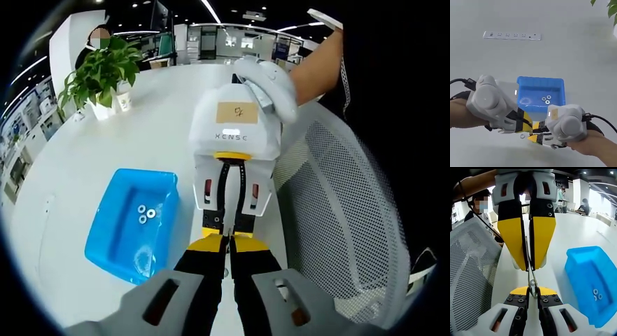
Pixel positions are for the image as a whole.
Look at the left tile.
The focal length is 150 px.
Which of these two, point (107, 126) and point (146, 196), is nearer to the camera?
point (146, 196)

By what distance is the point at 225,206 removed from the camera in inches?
9.48

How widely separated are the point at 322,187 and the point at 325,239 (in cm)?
9.0

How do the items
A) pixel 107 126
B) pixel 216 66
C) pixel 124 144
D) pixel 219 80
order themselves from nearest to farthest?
pixel 124 144
pixel 107 126
pixel 219 80
pixel 216 66

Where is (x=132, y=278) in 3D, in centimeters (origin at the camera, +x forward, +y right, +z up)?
(10.7, -10.7, -12.5)

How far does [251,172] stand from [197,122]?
80 millimetres

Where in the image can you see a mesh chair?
(343,211)

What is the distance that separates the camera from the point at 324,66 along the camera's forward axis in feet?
0.544

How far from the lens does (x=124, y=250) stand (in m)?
0.163

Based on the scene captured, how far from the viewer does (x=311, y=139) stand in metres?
0.258

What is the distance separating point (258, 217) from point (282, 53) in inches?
245.80

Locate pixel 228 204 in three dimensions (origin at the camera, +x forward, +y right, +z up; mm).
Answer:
(243, 3, -60)

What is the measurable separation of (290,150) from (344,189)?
0.160 m

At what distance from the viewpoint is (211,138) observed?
8.9 cm

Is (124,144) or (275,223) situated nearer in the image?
(275,223)

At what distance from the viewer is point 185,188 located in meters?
0.260

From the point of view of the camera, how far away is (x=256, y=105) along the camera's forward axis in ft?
0.288

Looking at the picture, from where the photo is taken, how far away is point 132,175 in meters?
0.216
